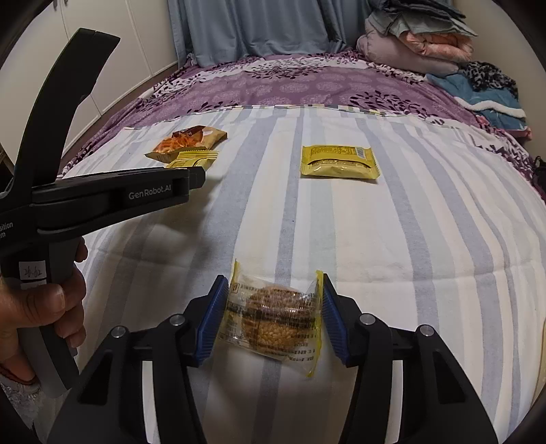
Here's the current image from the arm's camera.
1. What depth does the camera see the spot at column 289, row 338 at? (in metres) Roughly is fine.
approx. 0.10 m
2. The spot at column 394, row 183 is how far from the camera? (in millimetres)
approx. 179 mm
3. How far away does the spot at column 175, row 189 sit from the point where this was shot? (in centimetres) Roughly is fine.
approx. 10 cm
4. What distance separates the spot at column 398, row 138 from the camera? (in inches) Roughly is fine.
approx. 10 in
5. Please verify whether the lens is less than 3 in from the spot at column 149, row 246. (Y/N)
N
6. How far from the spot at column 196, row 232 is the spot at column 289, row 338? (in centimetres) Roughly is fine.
approx. 12 cm
